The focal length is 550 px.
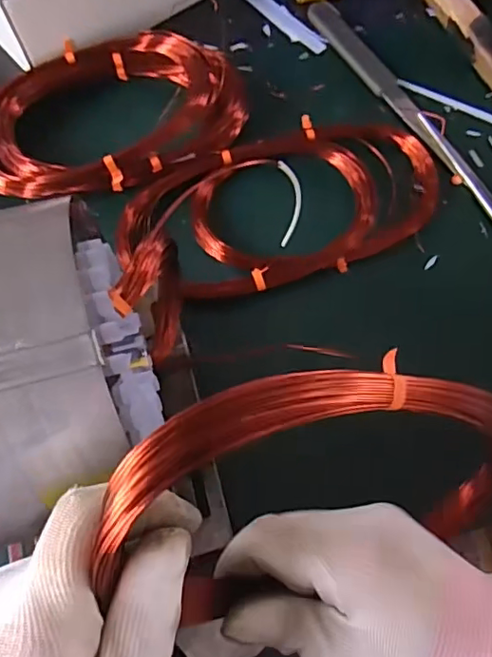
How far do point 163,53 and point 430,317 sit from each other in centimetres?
31.6

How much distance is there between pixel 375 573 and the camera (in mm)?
194

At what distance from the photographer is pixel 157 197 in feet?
1.546

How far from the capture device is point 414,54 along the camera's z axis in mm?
566

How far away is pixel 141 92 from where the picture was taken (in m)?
0.566

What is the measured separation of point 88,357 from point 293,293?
0.823 feet

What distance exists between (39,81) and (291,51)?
0.231 metres

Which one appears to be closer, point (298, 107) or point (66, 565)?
point (66, 565)

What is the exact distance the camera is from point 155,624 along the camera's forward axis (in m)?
0.176

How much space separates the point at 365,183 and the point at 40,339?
320 mm

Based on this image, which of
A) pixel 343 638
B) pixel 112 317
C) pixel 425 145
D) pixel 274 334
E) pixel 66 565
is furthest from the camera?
pixel 425 145

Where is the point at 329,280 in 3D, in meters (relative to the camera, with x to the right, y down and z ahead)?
(0.068, -0.037, 0.447)

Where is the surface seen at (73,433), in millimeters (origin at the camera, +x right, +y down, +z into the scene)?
(-65, 41, 215)

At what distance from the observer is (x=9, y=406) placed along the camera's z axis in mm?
211

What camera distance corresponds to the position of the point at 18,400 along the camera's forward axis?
8.30 inches

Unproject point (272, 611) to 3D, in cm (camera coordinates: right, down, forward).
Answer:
(1.1, 11.8, 21.5)

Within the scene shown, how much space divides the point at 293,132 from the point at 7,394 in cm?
38.6

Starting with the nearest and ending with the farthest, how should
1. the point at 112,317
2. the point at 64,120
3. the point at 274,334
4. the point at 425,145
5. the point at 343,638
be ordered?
the point at 343,638 → the point at 112,317 → the point at 274,334 → the point at 425,145 → the point at 64,120

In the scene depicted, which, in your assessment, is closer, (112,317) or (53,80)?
(112,317)

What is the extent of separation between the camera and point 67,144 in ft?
1.792

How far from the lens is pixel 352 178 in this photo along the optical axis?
451 mm

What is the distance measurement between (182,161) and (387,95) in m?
0.200

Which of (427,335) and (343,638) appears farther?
(427,335)
